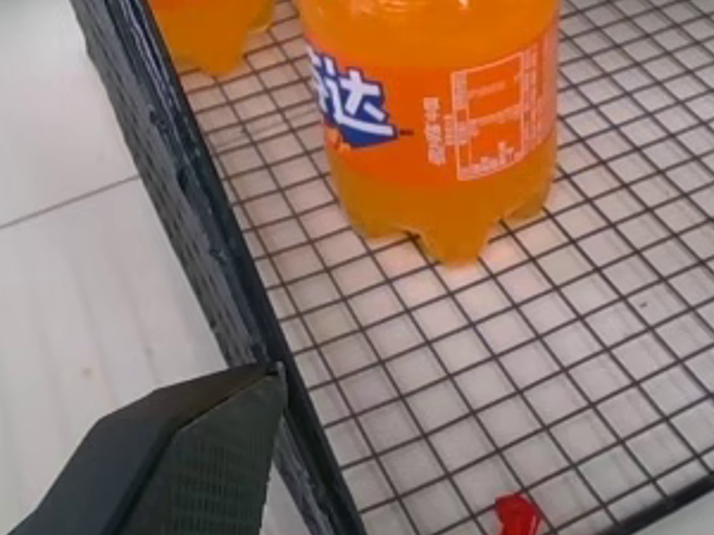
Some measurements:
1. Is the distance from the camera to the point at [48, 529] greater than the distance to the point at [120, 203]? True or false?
false
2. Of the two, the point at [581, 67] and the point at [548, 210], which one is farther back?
I'd go with the point at [581, 67].
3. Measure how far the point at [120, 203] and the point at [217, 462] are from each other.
Roughly 0.213 m.
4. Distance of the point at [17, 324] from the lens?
Looks like 0.263 m.
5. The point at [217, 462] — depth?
About 0.087 m.
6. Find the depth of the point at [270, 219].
0.281 m from the camera.
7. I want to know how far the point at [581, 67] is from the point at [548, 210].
They're about 0.071 m apart.
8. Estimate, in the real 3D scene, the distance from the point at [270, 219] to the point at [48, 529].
About 0.212 m apart.
